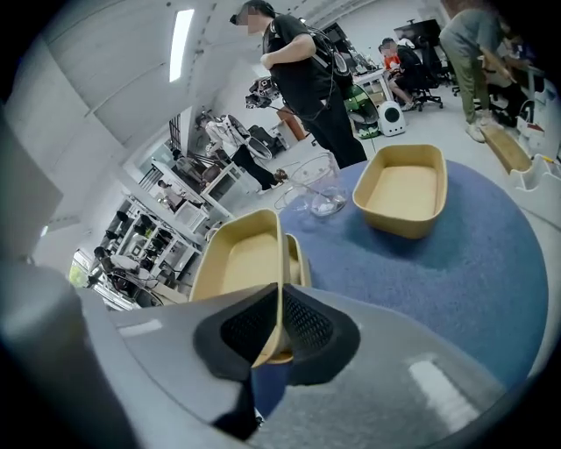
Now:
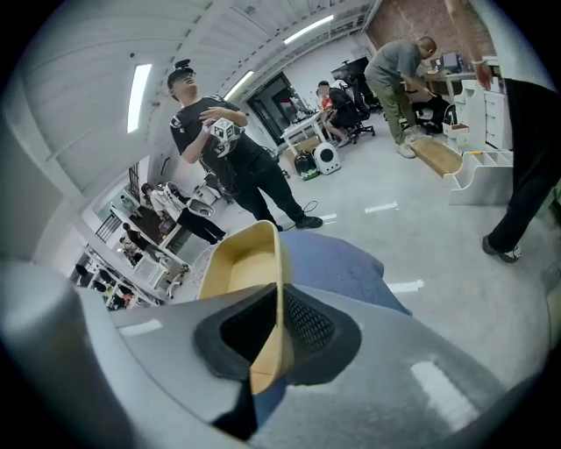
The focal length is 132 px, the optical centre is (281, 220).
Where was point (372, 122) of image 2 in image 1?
[440, 93]
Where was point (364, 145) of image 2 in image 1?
[430, 114]
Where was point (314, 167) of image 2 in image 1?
[375, 125]
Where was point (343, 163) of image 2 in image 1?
[407, 128]
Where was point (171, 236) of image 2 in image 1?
[215, 183]
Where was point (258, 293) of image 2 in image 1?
on the gripper
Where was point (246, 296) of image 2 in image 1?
on the gripper
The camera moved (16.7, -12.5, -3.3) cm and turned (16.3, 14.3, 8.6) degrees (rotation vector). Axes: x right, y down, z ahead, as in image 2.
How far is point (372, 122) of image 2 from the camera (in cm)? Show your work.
In image 1: (440, 93)
Lens distortion: too large to triangulate
Depth by eye ≈ 241.1 cm
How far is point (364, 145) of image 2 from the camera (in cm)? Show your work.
In image 1: (430, 114)
Lens distortion: too large to triangulate
Depth by eye ≈ 184.9 cm
